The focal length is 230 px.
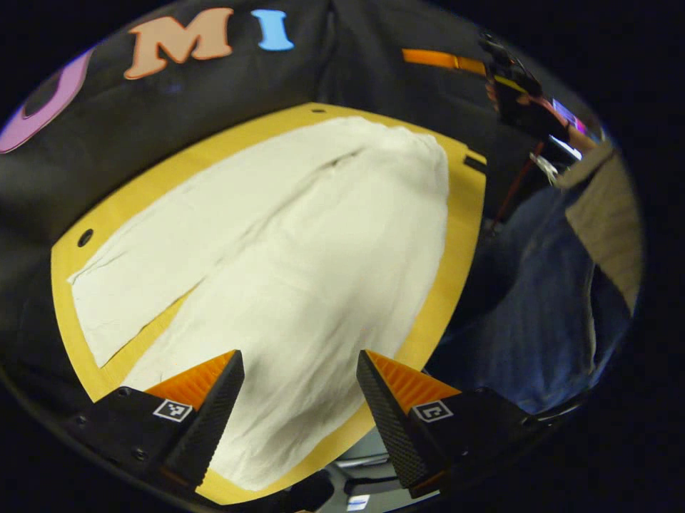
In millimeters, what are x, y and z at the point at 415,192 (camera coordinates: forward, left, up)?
(319, -112, 107)

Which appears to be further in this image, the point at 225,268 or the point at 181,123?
the point at 181,123

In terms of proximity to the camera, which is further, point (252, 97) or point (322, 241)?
point (252, 97)

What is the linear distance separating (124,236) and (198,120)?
41.7cm

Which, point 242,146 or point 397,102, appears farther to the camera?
point 397,102

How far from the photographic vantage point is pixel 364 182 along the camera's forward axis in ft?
1.03

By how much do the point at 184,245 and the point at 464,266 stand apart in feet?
1.12

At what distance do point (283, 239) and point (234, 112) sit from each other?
570 millimetres

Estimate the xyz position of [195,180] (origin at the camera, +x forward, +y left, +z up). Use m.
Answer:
(0.310, 0.243, 0.152)

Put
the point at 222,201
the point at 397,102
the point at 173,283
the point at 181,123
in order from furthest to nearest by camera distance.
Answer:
the point at 397,102, the point at 181,123, the point at 222,201, the point at 173,283

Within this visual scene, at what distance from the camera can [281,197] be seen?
0.28m

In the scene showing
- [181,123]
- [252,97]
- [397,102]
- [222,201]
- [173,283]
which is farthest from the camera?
[397,102]

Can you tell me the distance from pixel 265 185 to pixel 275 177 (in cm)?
2.9

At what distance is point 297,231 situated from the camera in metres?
0.24

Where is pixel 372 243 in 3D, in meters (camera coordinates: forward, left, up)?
(0.243, -0.032, 0.016)

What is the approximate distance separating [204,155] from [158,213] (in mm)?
217

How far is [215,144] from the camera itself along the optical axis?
16.56 inches

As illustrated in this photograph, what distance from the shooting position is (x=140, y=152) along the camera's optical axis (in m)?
0.32

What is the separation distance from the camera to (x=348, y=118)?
0.52 m

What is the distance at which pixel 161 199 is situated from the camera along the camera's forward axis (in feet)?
0.90

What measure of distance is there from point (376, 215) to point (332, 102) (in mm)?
712

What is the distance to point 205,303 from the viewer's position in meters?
0.18

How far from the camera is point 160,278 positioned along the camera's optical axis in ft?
0.63
